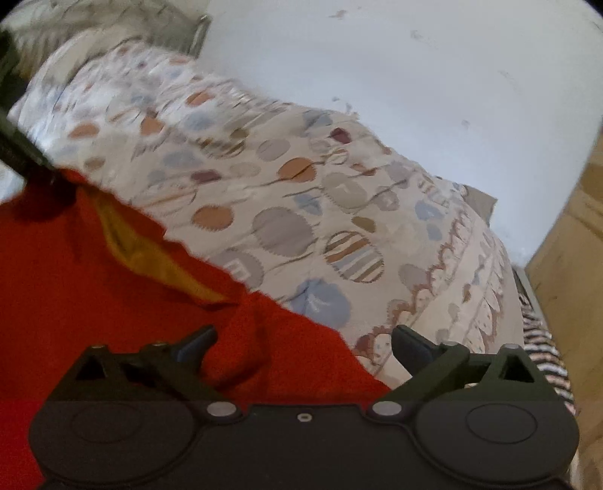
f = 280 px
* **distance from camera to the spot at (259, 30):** 119.8 cm
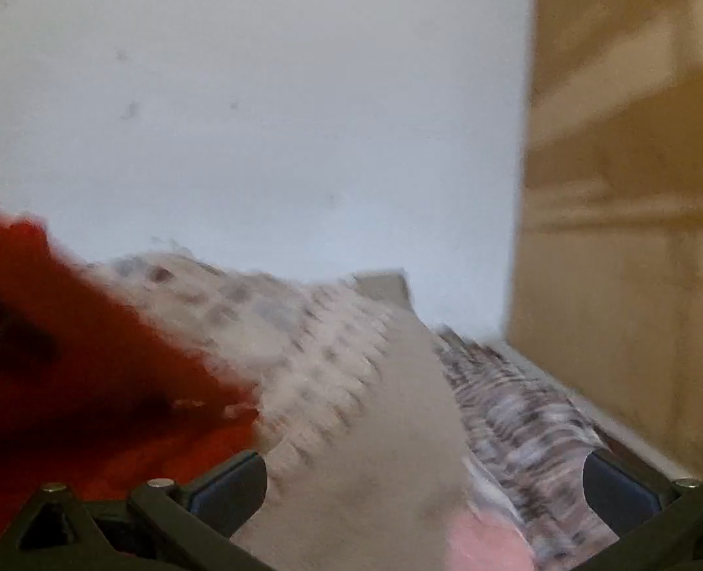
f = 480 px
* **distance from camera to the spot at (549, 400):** 58.6 cm
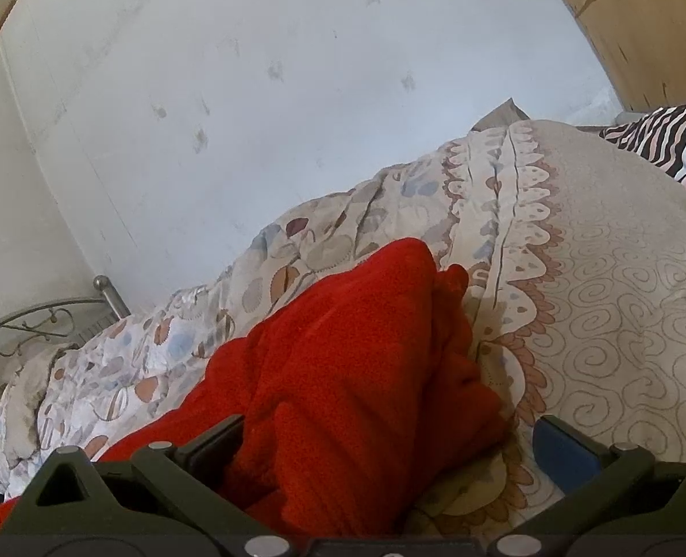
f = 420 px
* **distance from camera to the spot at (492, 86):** 122.1 cm
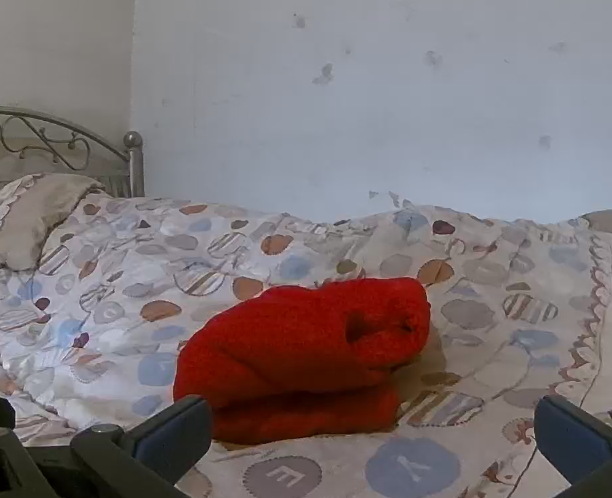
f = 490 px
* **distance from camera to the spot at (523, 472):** 26.4 cm
